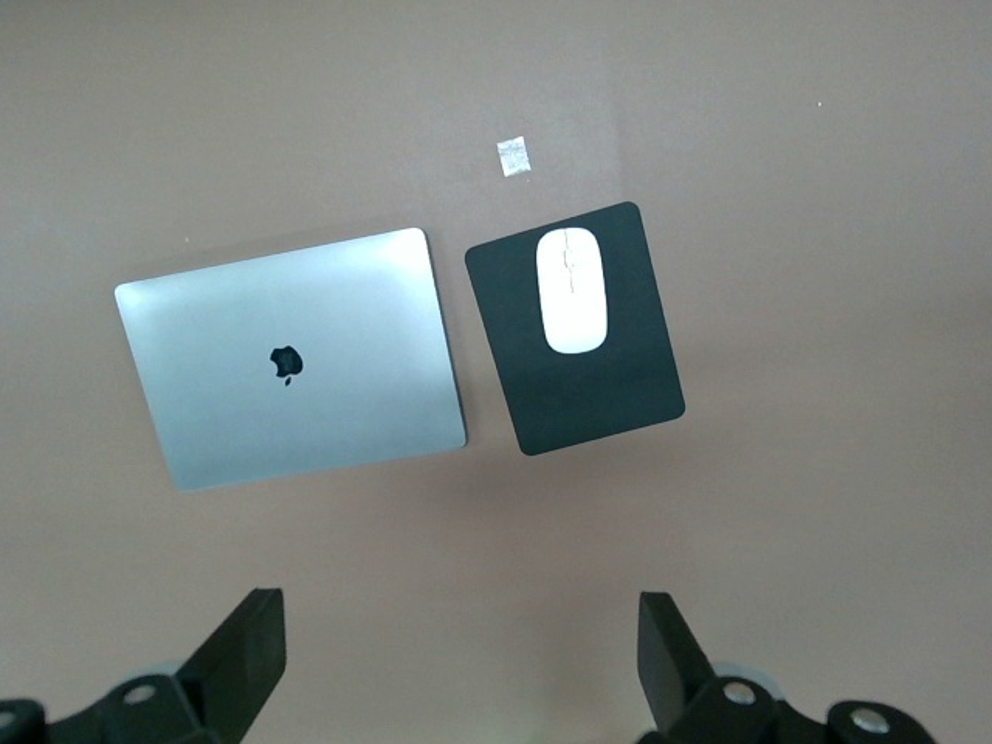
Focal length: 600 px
| object length the laptop at (290, 363) | 30.2 cm |
| length (the white mouse at (569, 262)) | 11.5 cm |
| width across the laptop at (290, 363) | 20.8 cm |
| grip width for the white mouse at (569, 262) | 5.8 cm |
